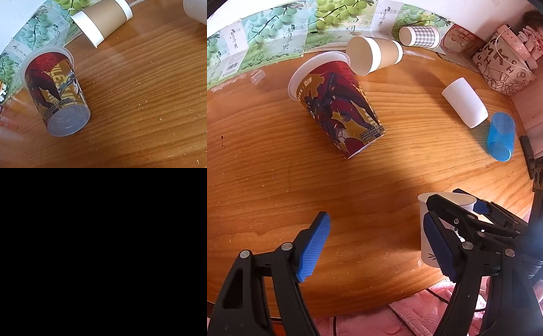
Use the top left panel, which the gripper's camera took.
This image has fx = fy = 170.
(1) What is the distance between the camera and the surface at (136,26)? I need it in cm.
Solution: 25.5 centimeters.
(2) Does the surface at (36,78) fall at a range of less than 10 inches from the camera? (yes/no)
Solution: Yes.
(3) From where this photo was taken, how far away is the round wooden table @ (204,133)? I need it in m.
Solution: 0.119 meters.
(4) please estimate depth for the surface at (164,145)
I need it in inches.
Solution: 5.3 inches.
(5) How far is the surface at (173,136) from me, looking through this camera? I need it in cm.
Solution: 13.4 centimeters.
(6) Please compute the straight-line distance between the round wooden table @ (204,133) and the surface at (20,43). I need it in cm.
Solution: 52.7 centimeters.
